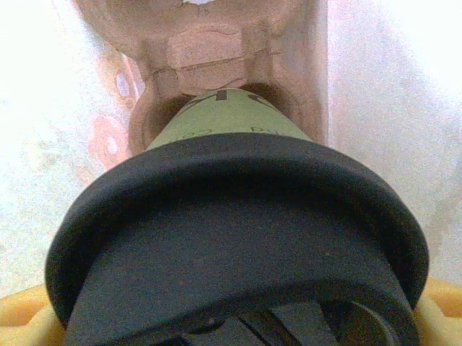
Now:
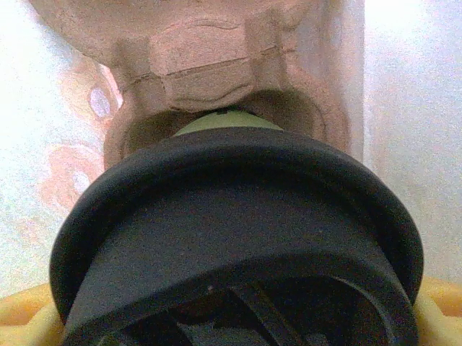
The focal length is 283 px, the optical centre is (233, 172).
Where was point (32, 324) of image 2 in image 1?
on the gripper
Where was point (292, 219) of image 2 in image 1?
on the gripper
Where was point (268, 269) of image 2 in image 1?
on the gripper
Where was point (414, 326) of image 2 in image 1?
on the gripper
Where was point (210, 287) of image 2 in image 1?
on the gripper
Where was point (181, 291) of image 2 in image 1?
on the gripper
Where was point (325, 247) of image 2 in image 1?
on the gripper
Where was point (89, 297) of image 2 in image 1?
on the gripper
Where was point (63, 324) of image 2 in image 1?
on the gripper
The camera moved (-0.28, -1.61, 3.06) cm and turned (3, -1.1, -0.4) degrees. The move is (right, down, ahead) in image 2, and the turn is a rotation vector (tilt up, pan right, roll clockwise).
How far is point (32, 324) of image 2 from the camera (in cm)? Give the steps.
Match in image 1: it moves with the camera, so can't triangulate
Depth ~ 5.9 cm
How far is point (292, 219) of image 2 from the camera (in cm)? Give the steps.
Match in image 1: it moves with the camera, so can't triangulate
Depth ~ 5.5 cm
